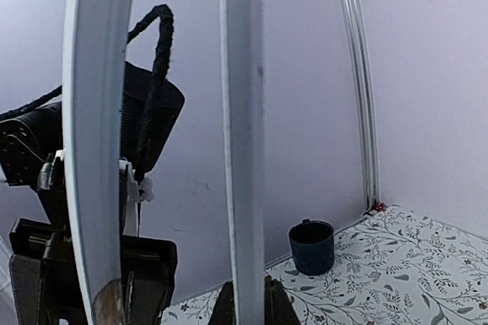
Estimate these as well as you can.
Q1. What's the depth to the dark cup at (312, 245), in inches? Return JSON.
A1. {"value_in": 23.7}

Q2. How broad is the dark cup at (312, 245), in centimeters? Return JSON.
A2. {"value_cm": 8.6}

